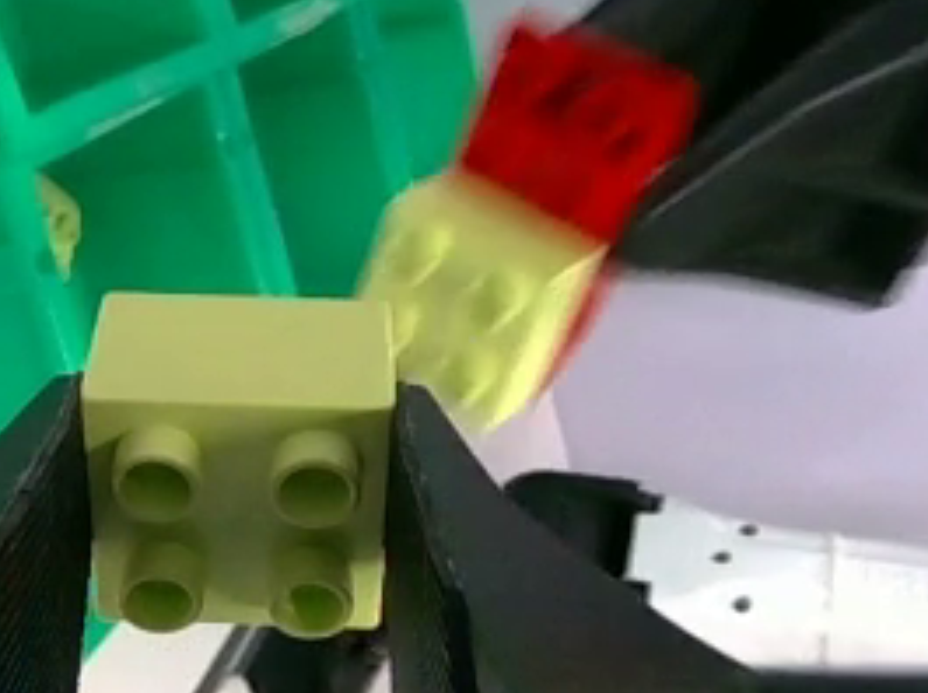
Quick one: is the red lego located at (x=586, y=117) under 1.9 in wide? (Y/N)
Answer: Y.
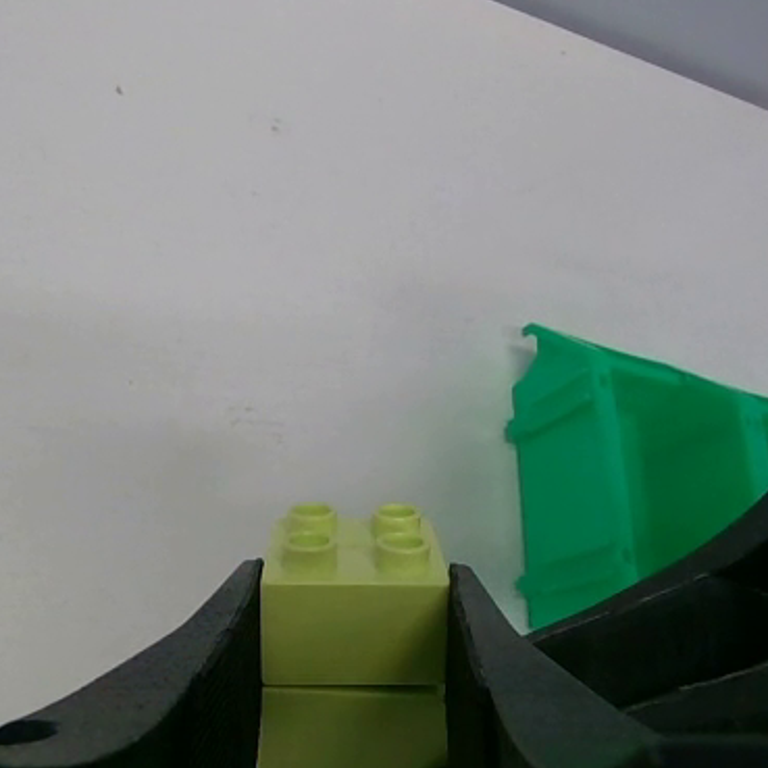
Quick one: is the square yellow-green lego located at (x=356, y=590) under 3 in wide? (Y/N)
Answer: Y.
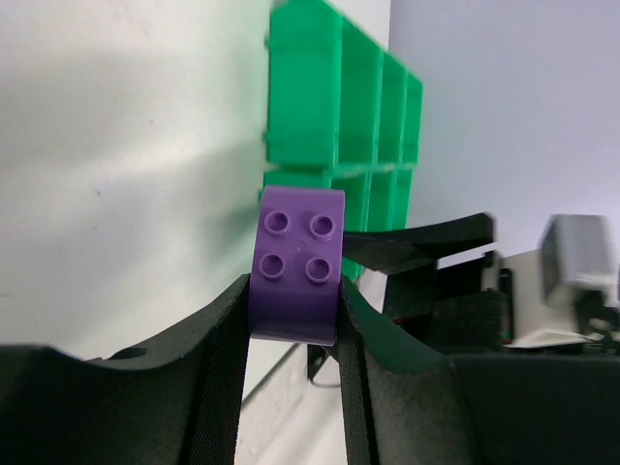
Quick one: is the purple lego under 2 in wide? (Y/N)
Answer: Y.
